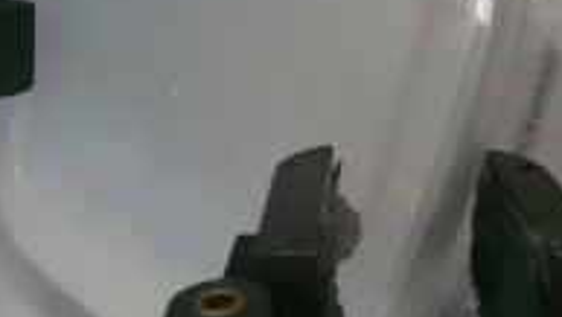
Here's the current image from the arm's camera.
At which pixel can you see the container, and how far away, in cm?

x=246, y=65, 12 cm

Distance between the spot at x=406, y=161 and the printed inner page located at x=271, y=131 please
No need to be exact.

I'd need a view that shows the printed inner page, and this one doesn't.

